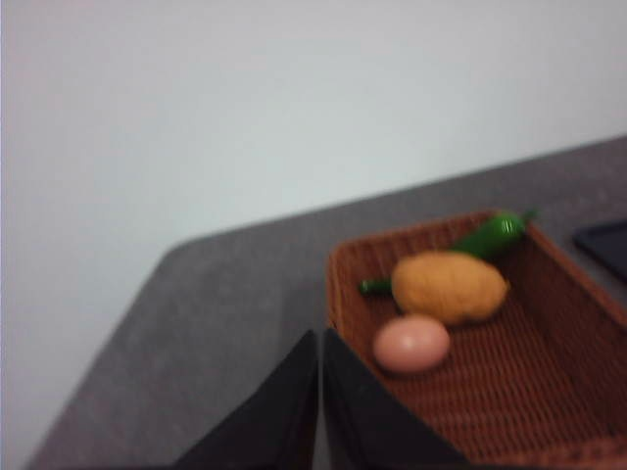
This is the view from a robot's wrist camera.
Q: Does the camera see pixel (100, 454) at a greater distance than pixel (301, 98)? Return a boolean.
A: false
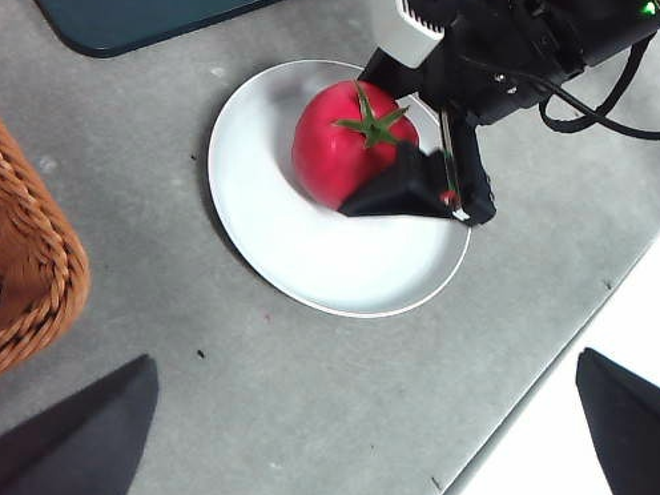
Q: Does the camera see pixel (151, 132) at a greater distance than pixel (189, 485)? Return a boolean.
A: true
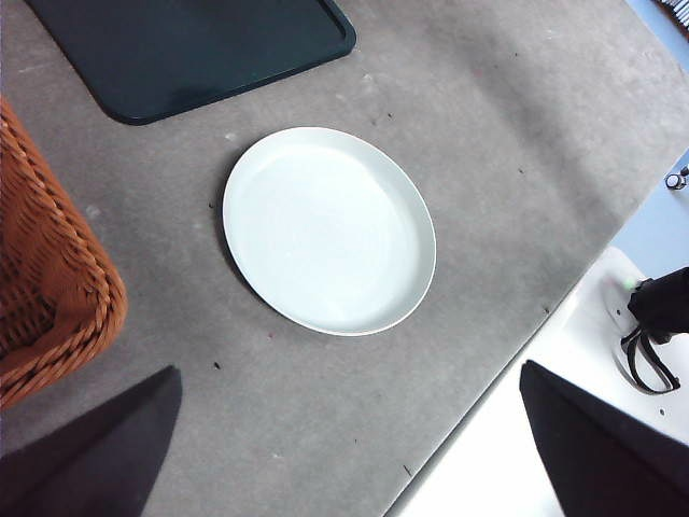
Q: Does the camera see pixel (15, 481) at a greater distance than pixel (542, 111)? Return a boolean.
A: false
